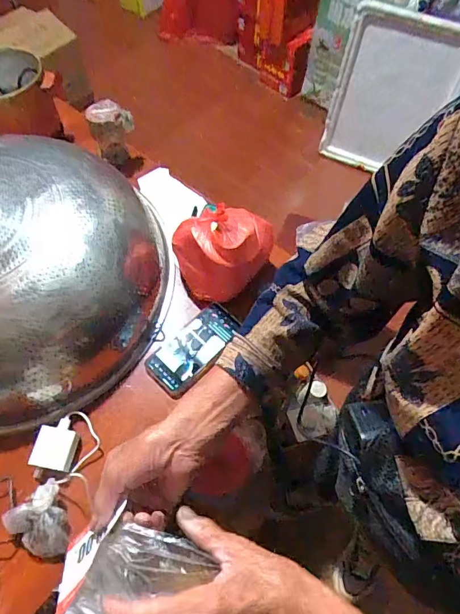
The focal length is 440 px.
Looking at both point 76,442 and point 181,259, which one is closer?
point 76,442

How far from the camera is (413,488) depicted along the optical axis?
1.055ft

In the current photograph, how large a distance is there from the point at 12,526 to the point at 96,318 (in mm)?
309

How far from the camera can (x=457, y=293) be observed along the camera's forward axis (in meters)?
0.233

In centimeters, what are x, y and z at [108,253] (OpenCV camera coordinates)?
(-19.9, -8.7, 71.4)

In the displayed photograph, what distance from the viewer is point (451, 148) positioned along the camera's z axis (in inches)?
9.28

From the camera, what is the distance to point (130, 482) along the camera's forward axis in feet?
1.215

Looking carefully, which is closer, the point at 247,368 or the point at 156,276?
the point at 247,368

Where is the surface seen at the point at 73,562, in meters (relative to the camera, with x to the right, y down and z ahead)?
(-0.140, 0.229, 0.391)

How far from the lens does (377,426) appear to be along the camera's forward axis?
39.5 centimetres

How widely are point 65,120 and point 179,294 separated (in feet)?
1.467

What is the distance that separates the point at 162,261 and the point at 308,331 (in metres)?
0.435

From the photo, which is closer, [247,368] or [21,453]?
[247,368]

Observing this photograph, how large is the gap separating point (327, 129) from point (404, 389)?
5.946 feet

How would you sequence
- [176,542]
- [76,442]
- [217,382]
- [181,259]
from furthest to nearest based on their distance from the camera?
[181,259]
[76,442]
[217,382]
[176,542]

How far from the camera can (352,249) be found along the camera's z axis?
0.355m

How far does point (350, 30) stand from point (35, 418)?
1.837m

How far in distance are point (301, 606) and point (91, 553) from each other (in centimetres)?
18.6

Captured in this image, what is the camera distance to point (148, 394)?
70.2 cm

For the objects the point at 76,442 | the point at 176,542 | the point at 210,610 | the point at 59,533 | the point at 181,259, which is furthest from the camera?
the point at 181,259

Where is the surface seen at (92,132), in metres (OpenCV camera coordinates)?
(-0.281, -0.358, 0.893)

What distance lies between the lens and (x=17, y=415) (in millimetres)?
668

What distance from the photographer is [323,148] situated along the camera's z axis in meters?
1.907
